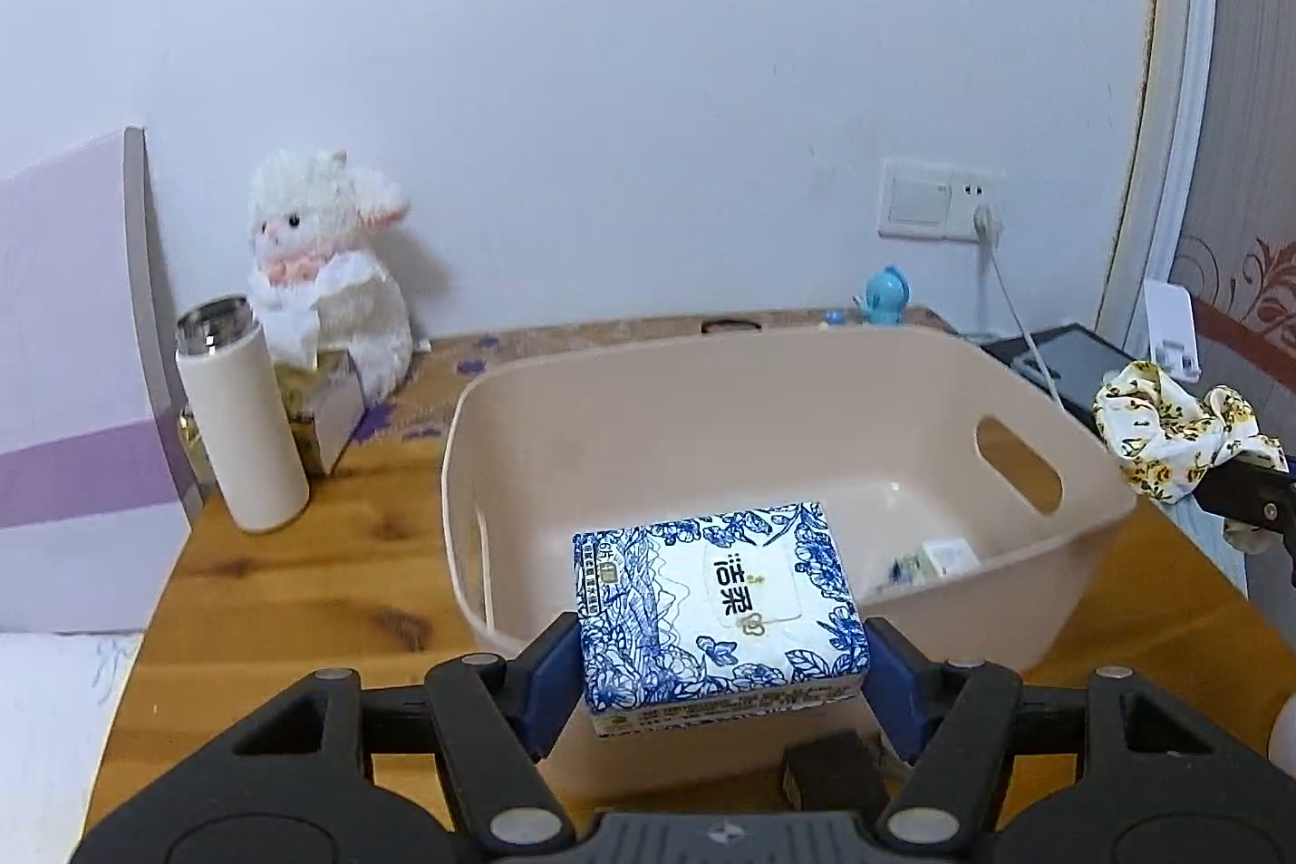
- the blue patterned box measured width (inches): 2.2
- the blue patterned box z distance from camera (inches): 5.3
